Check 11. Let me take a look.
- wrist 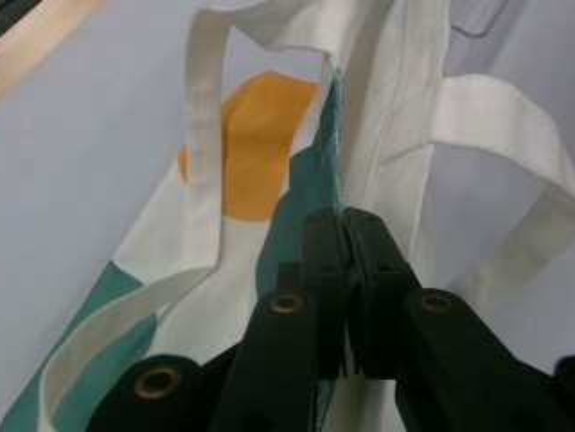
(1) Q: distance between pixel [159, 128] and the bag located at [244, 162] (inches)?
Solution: Going straight from pixel [159, 128] to the bag located at [244, 162] covers 3.6 inches.
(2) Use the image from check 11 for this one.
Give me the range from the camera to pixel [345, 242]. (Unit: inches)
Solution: The depth of pixel [345, 242] is 3.8 inches.
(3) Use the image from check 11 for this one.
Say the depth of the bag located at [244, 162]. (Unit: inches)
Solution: From the lens, the bag located at [244, 162] is about 10.9 inches away.
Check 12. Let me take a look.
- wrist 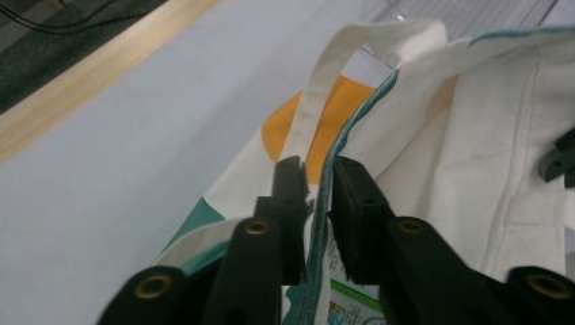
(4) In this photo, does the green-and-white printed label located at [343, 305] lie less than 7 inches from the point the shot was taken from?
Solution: No.
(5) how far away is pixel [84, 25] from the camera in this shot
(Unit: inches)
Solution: Along the camera's viewing axis, pixel [84, 25] is 50.3 inches out.
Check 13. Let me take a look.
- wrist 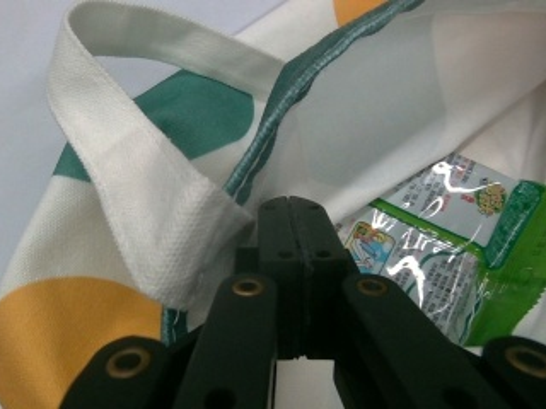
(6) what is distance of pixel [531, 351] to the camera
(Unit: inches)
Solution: The estimated depth of pixel [531, 351] from the camera is 2.3 inches.
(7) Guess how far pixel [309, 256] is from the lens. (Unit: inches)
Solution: The photo places pixel [309, 256] at a depth of 3.1 inches.
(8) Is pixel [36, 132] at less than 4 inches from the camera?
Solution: No.
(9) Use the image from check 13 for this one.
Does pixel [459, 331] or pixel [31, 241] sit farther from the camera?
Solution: When pixel [459, 331] and pixel [31, 241] are compared by camera distance, the farther is pixel [459, 331].
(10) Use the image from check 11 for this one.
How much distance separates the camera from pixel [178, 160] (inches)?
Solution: In camera coordinates, pixel [178, 160] has a depth of 10.9 inches.
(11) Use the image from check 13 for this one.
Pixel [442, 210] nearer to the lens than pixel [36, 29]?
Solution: Yes.
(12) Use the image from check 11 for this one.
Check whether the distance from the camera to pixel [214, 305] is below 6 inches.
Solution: No.
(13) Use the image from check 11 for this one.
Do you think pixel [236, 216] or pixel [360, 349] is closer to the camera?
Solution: Measured from the camera, the closer of pixel [236, 216] and pixel [360, 349] is pixel [360, 349].
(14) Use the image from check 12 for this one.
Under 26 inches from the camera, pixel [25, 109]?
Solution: Yes.
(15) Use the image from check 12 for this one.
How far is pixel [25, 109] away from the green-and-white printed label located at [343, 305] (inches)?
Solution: The green-and-white printed label located at [343, 305] lies at a distance from pixel [25, 109] of about 15.6 inches.
